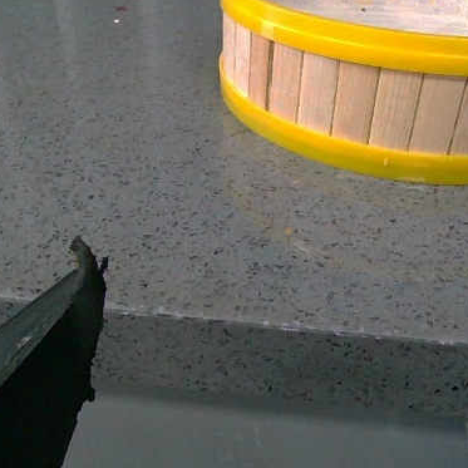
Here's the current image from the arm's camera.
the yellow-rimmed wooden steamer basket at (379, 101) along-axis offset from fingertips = 12.5 centimeters
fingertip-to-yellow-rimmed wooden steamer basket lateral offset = 4.1 centimeters to the right
